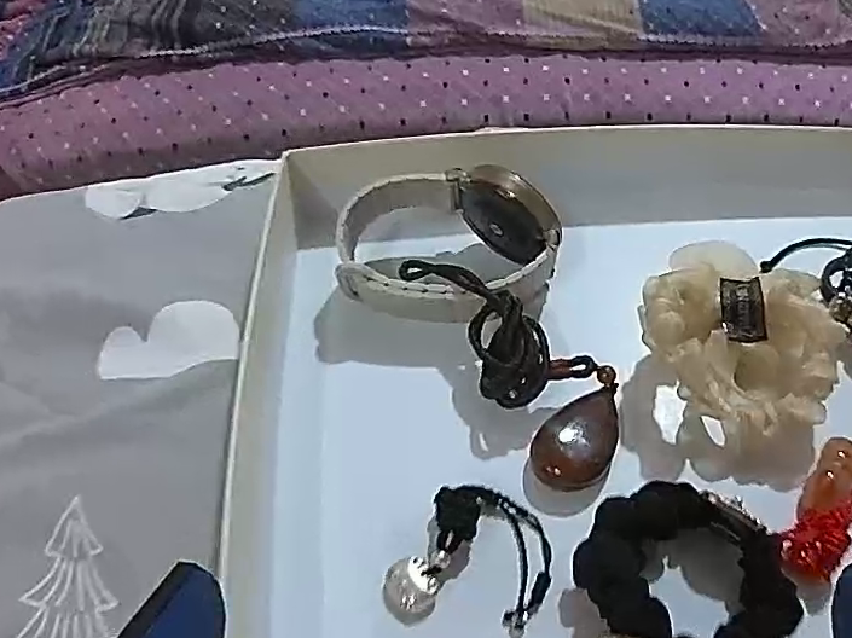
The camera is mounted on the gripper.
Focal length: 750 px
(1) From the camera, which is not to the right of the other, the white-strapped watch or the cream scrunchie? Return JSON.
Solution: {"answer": "the white-strapped watch"}
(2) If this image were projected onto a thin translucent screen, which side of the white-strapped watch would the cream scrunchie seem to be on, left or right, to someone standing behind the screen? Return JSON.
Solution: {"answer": "left"}
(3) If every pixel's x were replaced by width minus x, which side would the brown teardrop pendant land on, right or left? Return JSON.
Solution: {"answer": "left"}
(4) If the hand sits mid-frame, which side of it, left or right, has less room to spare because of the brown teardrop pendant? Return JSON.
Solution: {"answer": "right"}
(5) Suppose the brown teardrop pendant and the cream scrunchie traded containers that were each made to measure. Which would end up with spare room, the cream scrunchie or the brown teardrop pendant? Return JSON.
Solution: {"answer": "the brown teardrop pendant"}
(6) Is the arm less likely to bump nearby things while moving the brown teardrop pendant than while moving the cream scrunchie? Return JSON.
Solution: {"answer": "yes"}
